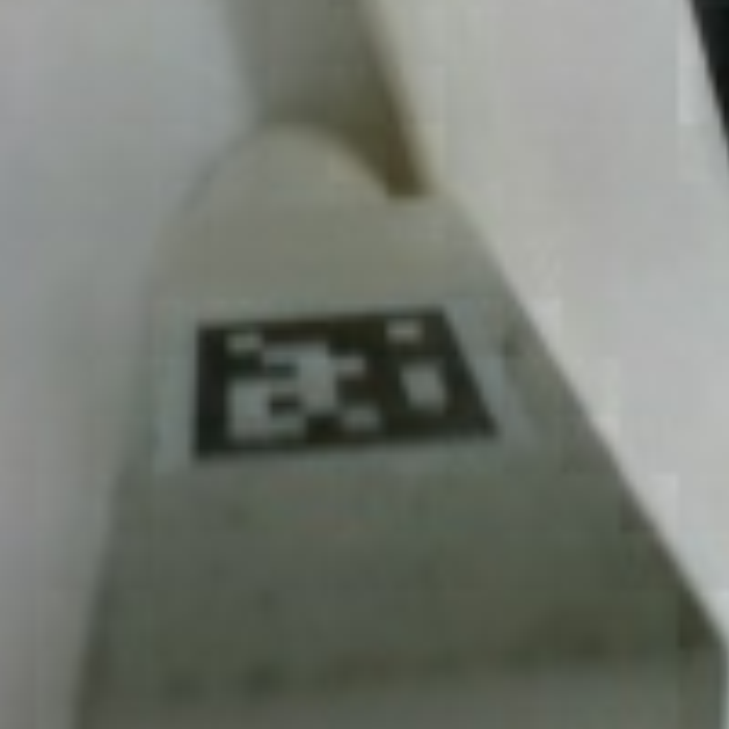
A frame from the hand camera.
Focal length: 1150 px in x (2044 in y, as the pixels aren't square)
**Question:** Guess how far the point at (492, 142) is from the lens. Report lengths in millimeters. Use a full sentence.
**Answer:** In this image, the depth of the point at (492, 142) is roughly 116 mm.

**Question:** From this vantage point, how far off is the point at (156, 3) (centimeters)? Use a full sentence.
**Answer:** Along the camera's viewing axis, the point at (156, 3) is 13.5 cm out.

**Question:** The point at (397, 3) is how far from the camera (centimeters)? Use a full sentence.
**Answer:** Looking through the camera, the point at (397, 3) is about 11.3 cm away.

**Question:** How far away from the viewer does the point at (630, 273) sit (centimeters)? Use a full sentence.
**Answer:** The point at (630, 273) lies at roughly 12.1 cm from the camera.

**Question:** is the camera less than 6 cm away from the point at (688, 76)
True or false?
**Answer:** False

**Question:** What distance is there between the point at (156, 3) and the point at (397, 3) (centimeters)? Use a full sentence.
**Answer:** Measured in 3D, the distance from the point at (156, 3) to the point at (397, 3) is 3.6 cm.

